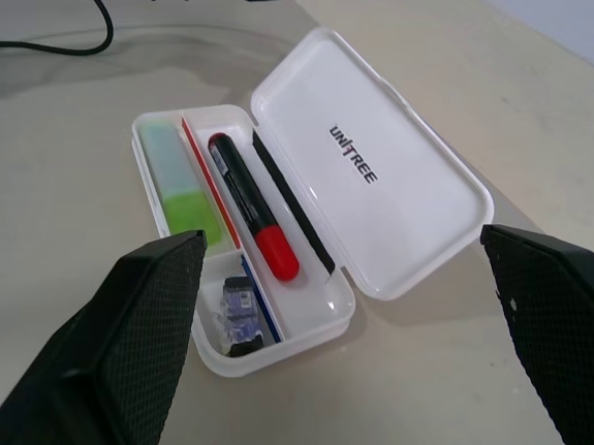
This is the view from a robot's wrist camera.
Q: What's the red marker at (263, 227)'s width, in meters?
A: 0.016
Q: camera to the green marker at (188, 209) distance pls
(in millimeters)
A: 247
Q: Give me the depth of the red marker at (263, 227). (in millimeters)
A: 247
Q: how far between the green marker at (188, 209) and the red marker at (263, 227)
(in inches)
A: 1.9
